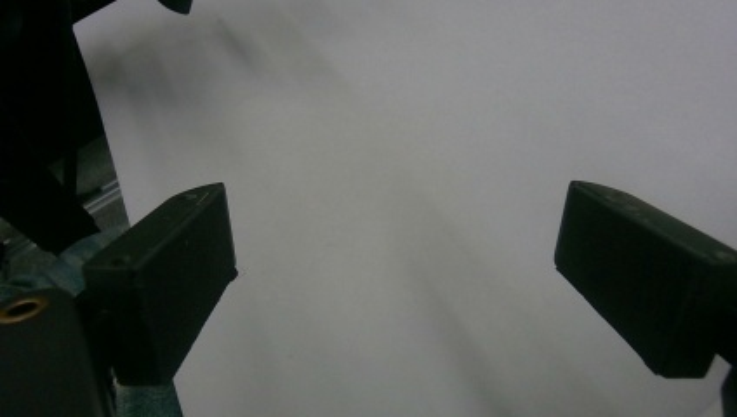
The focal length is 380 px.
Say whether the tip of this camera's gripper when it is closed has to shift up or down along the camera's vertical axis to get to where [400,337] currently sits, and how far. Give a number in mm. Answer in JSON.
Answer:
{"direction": "down", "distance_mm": 51}

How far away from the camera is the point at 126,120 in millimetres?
309

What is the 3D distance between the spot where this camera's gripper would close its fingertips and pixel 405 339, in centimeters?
8.1

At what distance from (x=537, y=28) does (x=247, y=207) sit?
0.234 metres

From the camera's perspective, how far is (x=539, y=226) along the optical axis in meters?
0.188

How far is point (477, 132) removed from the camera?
0.744 feet

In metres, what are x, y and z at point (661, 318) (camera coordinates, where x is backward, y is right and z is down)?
(-0.071, 0.056, 0.021)

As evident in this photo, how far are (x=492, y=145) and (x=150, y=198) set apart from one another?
0.744 ft

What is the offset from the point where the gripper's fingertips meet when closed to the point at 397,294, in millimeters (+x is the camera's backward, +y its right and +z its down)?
(-73, 6, 34)

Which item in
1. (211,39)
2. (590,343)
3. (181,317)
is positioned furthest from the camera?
(211,39)

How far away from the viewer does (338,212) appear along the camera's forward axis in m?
0.219

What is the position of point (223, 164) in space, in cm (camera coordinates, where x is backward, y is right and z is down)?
(-26.0, -9.9, -3.1)

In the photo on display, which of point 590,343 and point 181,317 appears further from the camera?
point 590,343

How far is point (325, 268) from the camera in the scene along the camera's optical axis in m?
0.202

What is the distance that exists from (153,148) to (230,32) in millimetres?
139

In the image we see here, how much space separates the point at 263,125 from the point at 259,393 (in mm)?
177

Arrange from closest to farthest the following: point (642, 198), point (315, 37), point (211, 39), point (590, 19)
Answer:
point (642, 198) < point (590, 19) < point (315, 37) < point (211, 39)

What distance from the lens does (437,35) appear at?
283mm

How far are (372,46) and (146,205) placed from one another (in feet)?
0.661

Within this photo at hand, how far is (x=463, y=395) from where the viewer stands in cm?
15.7

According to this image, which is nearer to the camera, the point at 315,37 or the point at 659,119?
the point at 659,119

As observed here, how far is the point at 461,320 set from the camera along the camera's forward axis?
17.3 centimetres

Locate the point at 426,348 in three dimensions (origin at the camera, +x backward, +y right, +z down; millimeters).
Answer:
(-170, 27, 63)

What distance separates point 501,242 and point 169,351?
158 mm

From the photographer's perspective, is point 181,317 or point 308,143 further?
point 308,143

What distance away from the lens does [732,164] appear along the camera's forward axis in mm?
182

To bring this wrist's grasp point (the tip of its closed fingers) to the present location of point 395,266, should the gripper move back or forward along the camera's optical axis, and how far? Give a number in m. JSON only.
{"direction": "forward", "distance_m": 0.081}
